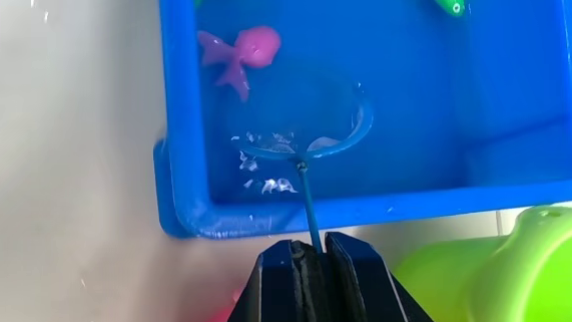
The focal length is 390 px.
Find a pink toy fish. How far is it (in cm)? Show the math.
Pixel: (257, 44)
Endpoints: (204, 31), (261, 67)
Apparent size = sqrt((261 - 204)^2 + (67 - 31)^2) = 67 px
True size: about 3.1 cm
Distance from the camera = focal length * true size / apparent size = 390 * 3.1 / 67 = 18.0 cm
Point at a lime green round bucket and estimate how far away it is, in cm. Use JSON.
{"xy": [520, 299], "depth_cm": 14.2}
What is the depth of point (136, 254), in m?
0.185
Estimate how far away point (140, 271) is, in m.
0.185
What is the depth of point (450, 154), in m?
0.241
